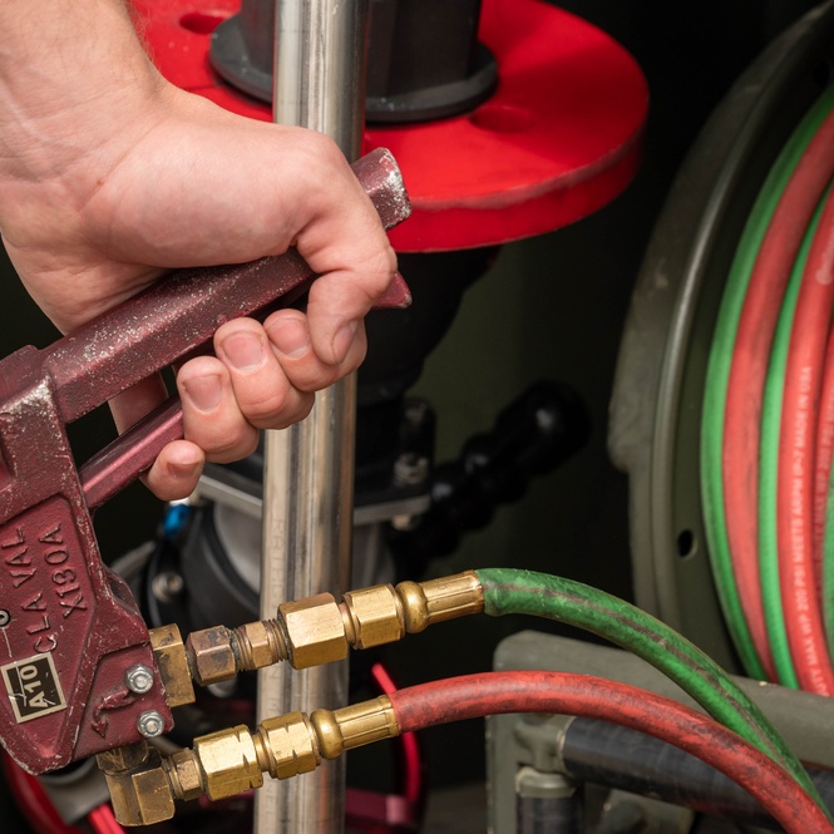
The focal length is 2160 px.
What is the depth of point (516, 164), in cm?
99.8
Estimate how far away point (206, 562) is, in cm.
125.7
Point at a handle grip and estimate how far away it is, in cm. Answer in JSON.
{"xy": [191, 310], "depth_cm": 82.6}
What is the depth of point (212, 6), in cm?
117.6
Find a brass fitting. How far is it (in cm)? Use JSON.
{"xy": [331, 626], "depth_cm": 83.8}
